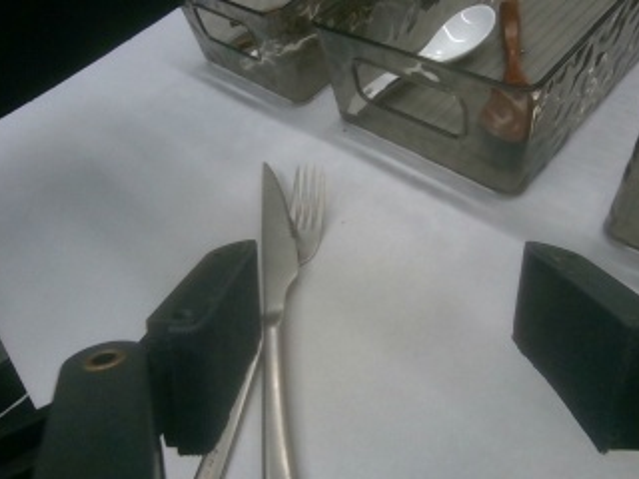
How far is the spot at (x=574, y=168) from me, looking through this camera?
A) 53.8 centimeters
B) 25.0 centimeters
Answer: B) 25.0 centimeters
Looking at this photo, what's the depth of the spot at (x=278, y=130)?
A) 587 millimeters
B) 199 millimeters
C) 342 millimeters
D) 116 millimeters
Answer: C) 342 millimeters
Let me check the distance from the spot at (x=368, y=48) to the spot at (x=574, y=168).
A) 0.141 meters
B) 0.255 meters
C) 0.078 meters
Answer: A) 0.141 meters
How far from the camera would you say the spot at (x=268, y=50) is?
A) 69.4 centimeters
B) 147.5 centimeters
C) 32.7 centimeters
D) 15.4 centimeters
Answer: C) 32.7 centimeters
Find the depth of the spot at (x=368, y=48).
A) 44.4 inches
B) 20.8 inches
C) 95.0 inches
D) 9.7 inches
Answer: D) 9.7 inches
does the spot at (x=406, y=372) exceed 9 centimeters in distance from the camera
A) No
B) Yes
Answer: B) Yes
